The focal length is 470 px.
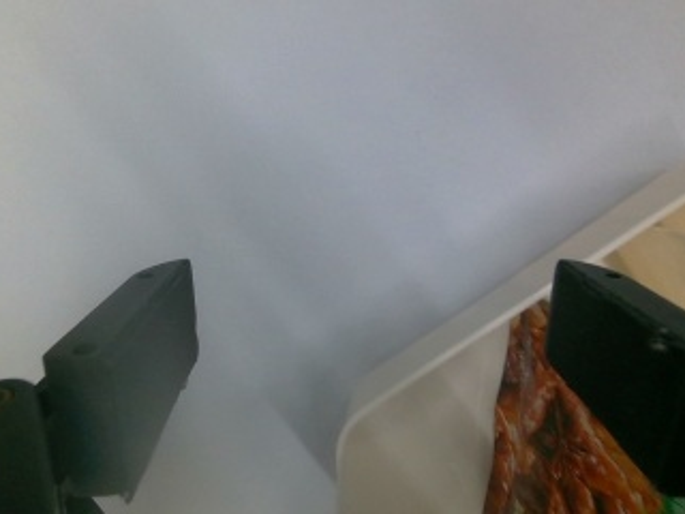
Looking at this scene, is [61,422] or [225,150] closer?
[61,422]

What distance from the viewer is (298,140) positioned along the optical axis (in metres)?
0.223

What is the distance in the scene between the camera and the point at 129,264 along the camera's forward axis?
23.6 cm

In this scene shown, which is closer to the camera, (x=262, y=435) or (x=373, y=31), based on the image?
(x=373, y=31)

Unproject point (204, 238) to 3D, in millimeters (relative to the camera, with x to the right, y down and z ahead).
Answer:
(-69, -9, 233)

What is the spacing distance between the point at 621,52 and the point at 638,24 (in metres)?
0.013

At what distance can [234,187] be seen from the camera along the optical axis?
0.746 ft

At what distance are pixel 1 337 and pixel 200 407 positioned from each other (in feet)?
0.374

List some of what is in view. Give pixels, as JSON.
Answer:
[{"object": "orange-brown pack", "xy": [564, 450]}]

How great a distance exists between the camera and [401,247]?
0.761 ft

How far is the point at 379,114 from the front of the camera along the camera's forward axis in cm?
22.0

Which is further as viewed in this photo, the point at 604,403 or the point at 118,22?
the point at 118,22

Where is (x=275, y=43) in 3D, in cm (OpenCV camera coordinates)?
(-3.1, -9.9, 21.5)

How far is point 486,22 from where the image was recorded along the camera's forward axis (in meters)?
0.212

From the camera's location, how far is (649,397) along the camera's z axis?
0.072 metres

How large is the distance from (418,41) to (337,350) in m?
0.155

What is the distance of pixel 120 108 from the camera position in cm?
22.1

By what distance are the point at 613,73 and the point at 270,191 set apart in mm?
169
